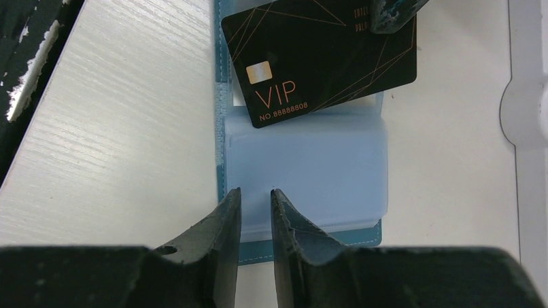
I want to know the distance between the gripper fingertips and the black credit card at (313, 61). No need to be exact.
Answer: Approximately 0.07 m.
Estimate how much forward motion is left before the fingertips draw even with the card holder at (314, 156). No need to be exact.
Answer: Around 0.02 m to go.
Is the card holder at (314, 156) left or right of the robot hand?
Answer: For the card holder at (314, 156), it's right.
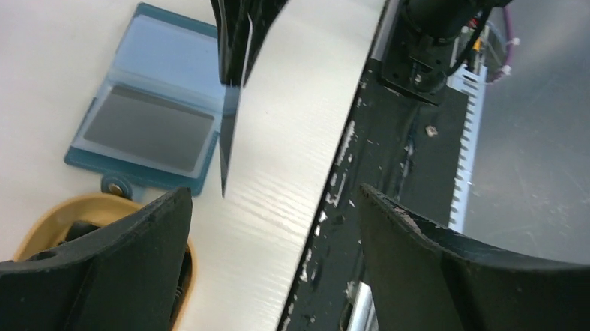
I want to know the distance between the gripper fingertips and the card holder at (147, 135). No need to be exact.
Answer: Approximately 0.14 m.
